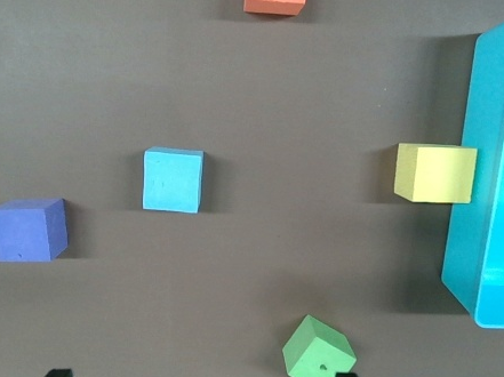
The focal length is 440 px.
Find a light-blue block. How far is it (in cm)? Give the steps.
Pixel: (172, 170)
Edge pixels: (169, 210), (174, 149)
Apparent span = sqrt((174 - 169)**2 + (210 - 149)**2) = 61 px
Actual span ~ 6.6 cm
Depth = focal length * actual span / apparent span = 440 * 6.6 / 61 = 47.6 cm
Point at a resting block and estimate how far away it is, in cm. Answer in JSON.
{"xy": [317, 351], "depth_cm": 51.9}
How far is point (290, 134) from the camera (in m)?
0.52
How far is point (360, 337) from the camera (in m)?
0.58
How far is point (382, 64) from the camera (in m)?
0.50
